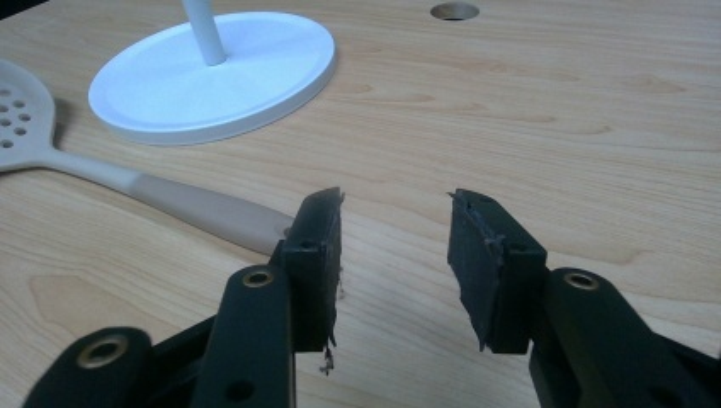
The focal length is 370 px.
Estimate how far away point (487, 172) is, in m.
0.217
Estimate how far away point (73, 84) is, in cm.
33.6
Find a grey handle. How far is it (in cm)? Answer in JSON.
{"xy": [242, 221], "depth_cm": 19.3}
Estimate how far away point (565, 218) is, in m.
0.191
